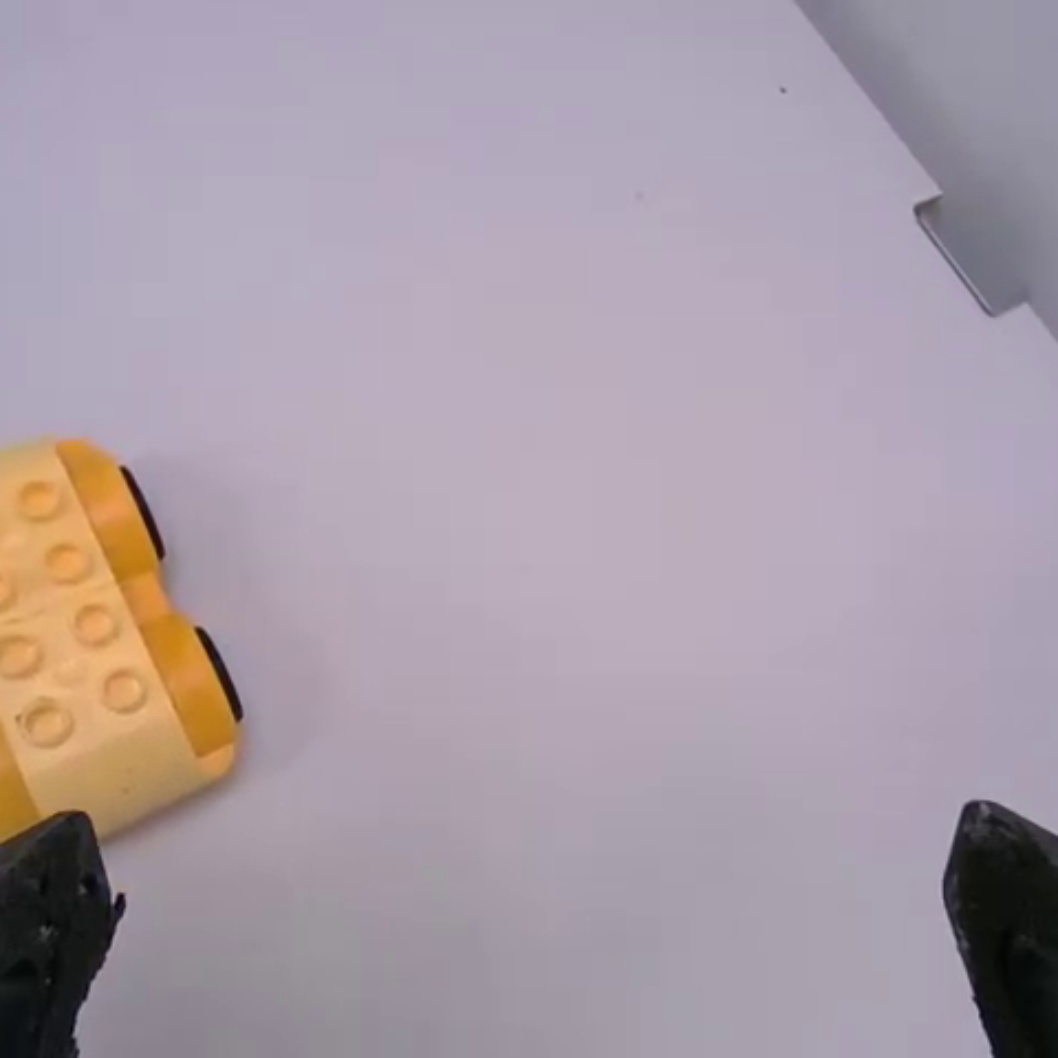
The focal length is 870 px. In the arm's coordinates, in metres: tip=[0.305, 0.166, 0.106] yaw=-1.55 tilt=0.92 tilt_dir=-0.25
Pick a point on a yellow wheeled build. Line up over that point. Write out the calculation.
Yellow wheeled build: at (7, 567)
Going straight down, the gripper lands at: (350, 897)
Error right in the picture ≈ -0.084 m
Error up in the picture ≈ 0.064 m
Picture right, in the arm's axes = (cos(yaw), sin(yaw)) = (cos(-1.55), sin(-1.55)) = (0.021, -1.000)
Picture up, in the arm's axes = (-sin(yaw), cos(yaw)) = (1.000, 0.021)
Move = error right * picture right + error up * picture up = -0.084 * (0.021, -1.000) + 0.064 * (1.000, 0.021) = (0.062, 0.085) m
New position = tip + move = (0.305, 0.166) + (0.062, 0.085) = (0.367, 0.251) m
Distance to move = sqrt(0.062^2 + 0.085^2) = 0.105 m
Lined up already (within 0.02 m)? 0.105 >= 0.02, so no
